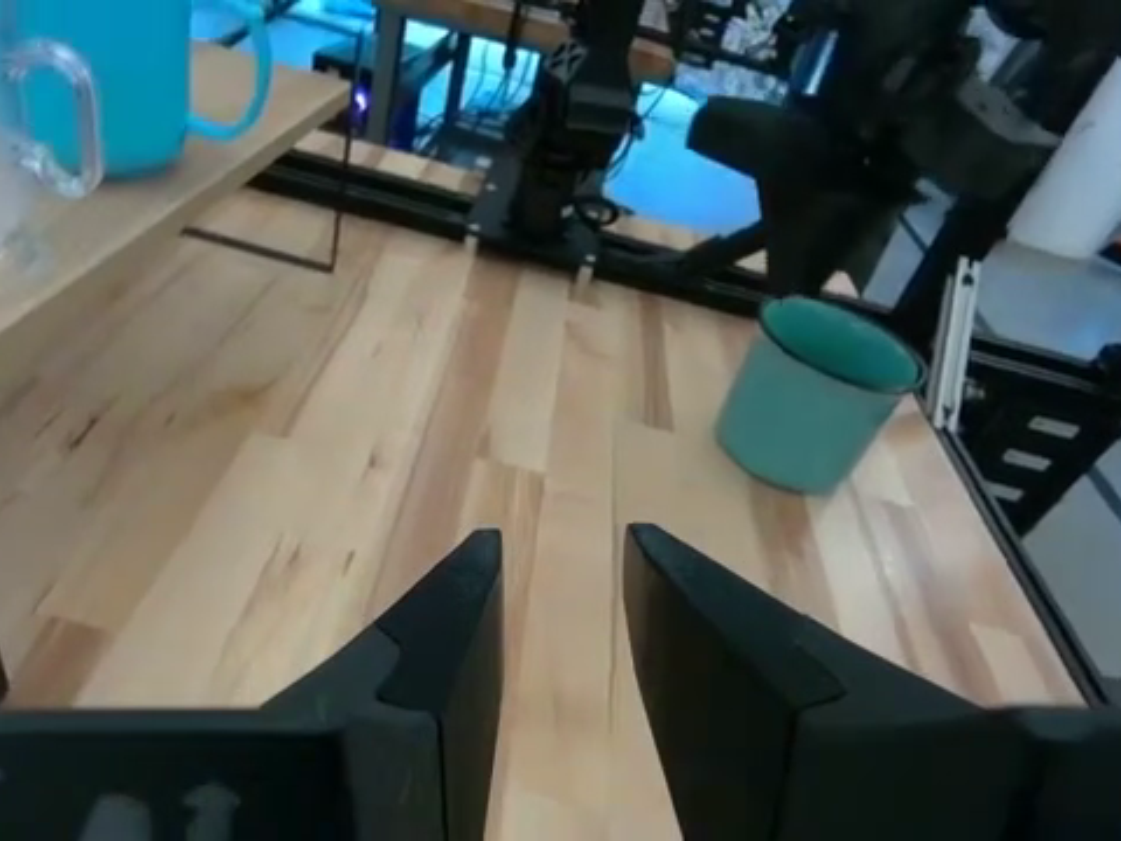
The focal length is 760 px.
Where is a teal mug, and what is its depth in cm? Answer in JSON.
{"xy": [827, 374], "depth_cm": 45.2}
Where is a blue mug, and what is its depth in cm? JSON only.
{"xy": [127, 38], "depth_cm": 28.7}
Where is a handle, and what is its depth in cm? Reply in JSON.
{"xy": [40, 54], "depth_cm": 21.6}
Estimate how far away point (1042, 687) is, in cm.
41.9
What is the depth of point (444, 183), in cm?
77.9
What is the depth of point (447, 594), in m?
0.082
